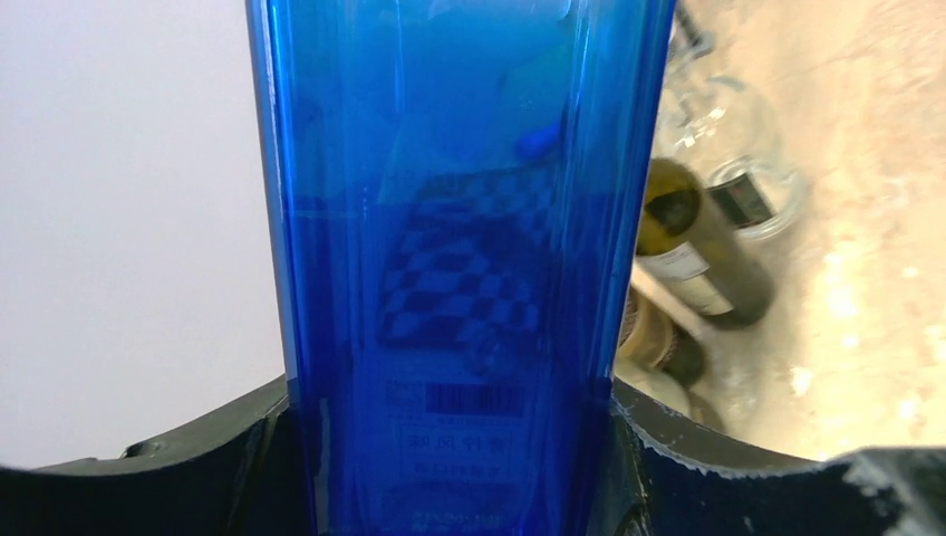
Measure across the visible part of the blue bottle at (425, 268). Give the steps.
True span: about 6.0 cm
Edge pixels: (276, 268), (629, 268)
Span in pixels = 629 - 276 = 353 px
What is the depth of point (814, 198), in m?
0.450
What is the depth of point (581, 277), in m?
0.080
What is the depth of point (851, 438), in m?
0.364
